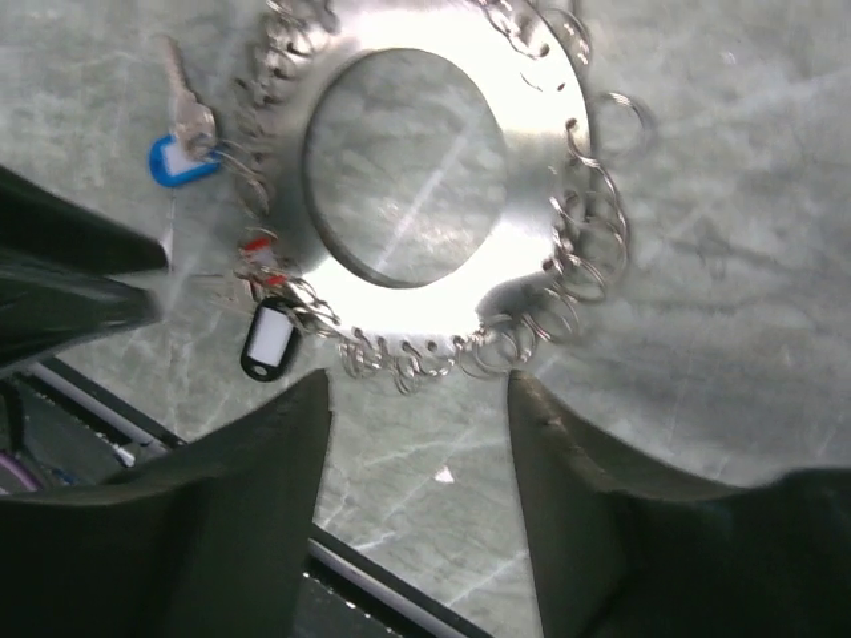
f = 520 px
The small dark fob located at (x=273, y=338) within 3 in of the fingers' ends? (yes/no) No
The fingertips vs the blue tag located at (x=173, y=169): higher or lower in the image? The fingertips are lower in the image.
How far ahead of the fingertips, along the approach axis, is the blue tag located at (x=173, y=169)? About 12.6 cm, forward only.
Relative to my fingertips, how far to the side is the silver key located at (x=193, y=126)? Estimate: 10.5 cm to the left.
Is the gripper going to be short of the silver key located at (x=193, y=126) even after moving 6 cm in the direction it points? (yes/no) Yes
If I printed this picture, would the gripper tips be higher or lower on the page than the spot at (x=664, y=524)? The gripper tips are higher in the picture.
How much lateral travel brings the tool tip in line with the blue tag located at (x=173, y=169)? 11.9 cm to the left to line up with the blue tag located at (x=173, y=169).
